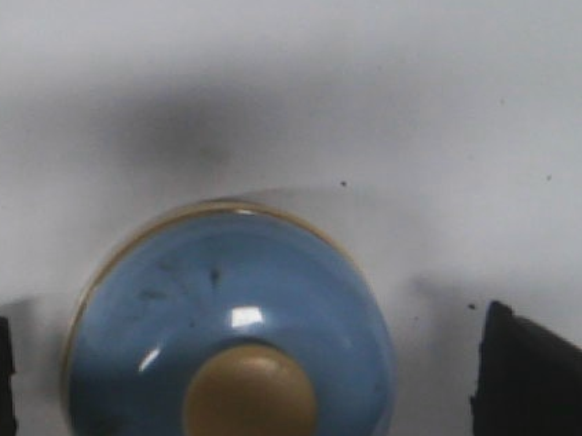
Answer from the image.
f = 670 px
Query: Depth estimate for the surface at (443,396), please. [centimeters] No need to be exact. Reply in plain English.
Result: The surface at (443,396) has a depth from the camera of 15 cm.
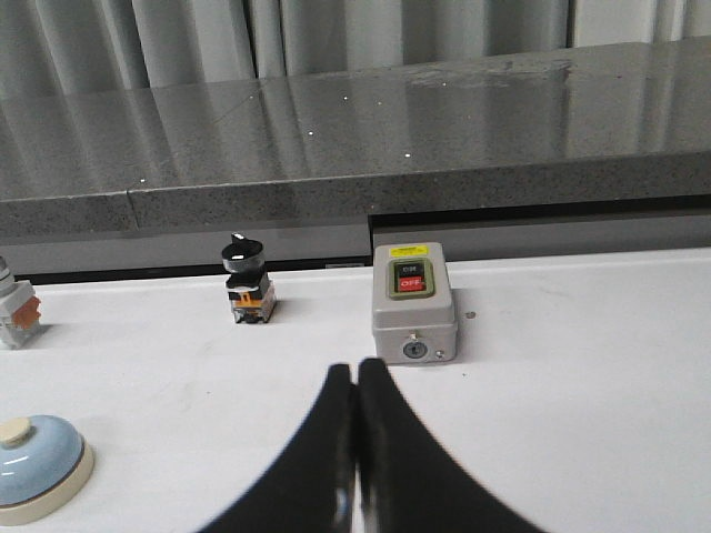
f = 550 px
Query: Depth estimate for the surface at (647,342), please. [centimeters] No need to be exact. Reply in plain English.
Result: The surface at (647,342) has a depth from the camera of 39 cm.
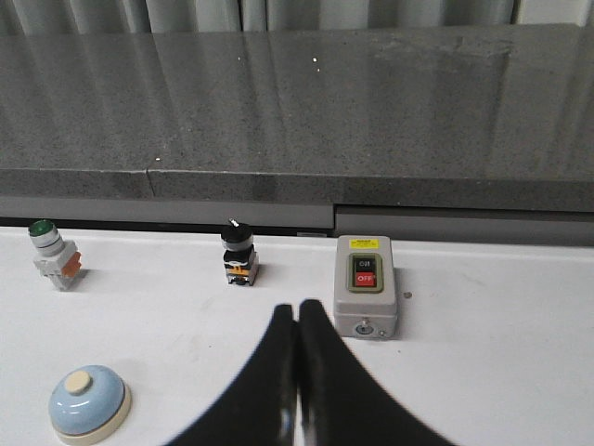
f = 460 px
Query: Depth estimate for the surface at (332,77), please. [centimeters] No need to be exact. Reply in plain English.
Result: The surface at (332,77) has a depth from the camera of 77 cm.
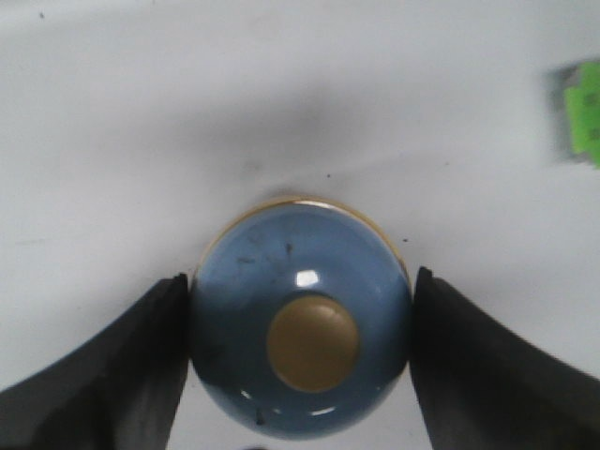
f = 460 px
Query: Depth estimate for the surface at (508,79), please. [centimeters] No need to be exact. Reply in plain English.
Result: The surface at (508,79) has a depth from the camera of 18 cm.
